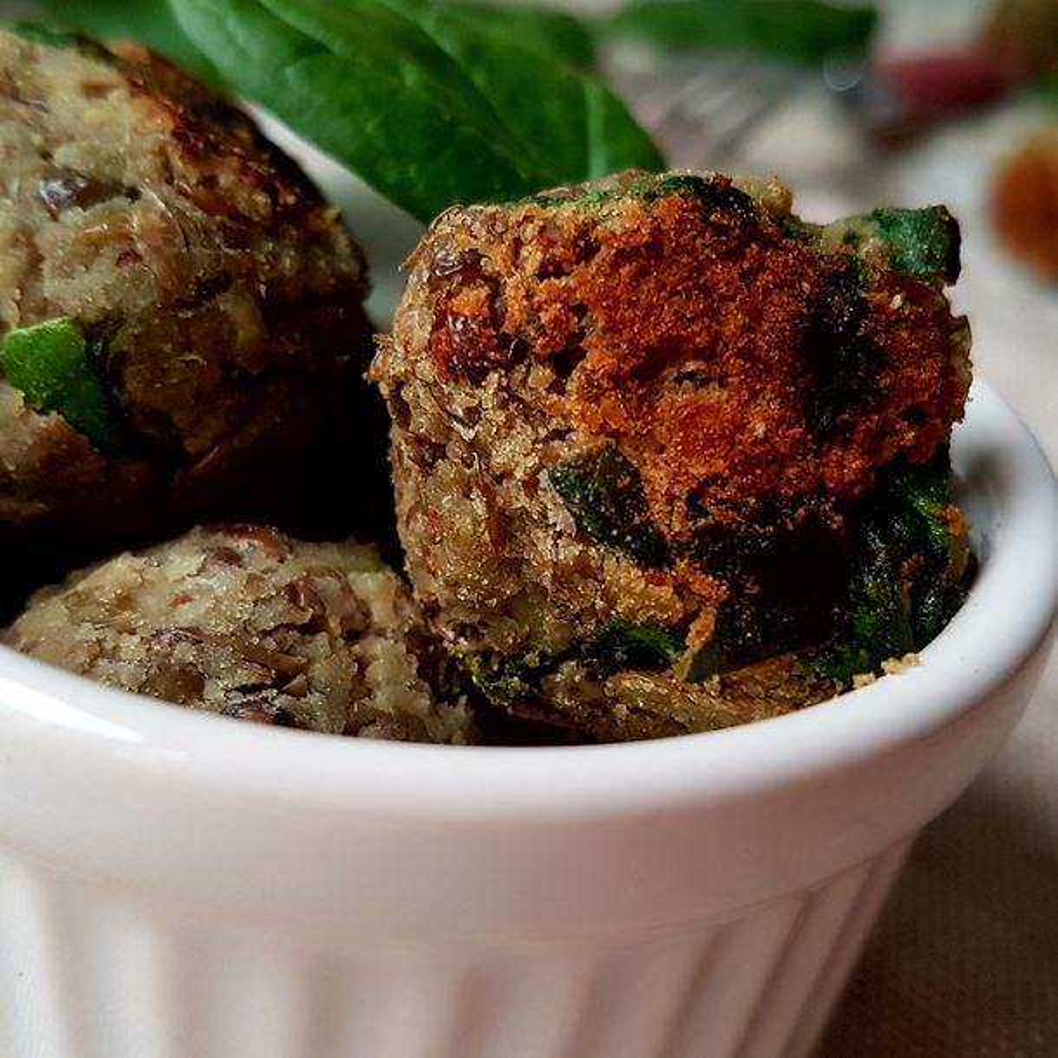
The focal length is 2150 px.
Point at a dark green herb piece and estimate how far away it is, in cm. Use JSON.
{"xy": [901, 571], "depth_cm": 13.5}
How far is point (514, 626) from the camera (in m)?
0.137
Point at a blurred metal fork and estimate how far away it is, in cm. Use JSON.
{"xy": [703, 101], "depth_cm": 41.2}
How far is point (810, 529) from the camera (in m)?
0.132
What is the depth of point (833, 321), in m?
0.134
